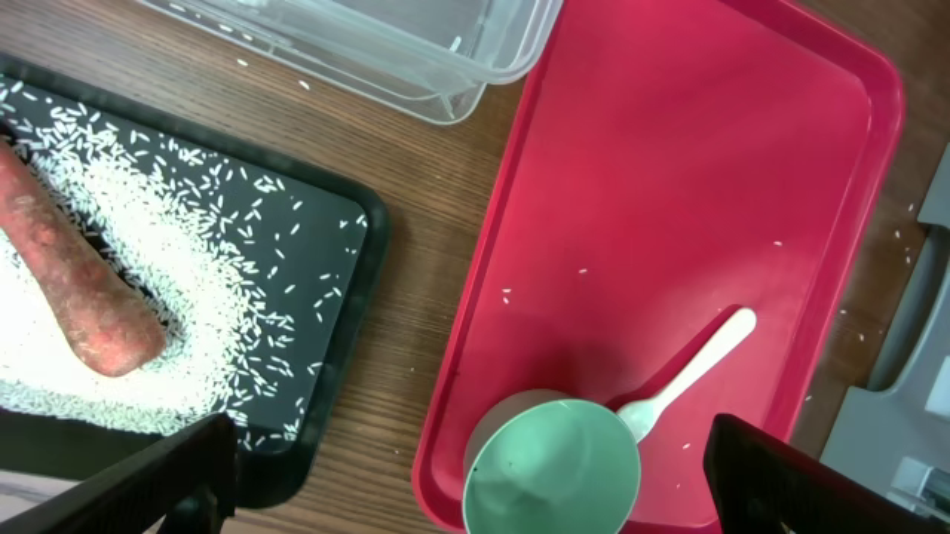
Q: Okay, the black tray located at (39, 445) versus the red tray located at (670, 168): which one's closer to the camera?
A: black tray
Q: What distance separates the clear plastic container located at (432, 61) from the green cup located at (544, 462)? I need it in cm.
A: 27.8
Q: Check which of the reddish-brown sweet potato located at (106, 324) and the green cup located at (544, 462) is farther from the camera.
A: green cup
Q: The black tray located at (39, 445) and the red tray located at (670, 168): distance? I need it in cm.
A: 40.7
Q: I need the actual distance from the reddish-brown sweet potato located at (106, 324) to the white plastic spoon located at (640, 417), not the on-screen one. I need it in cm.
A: 33.3
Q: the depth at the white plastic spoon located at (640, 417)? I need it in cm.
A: 35.2
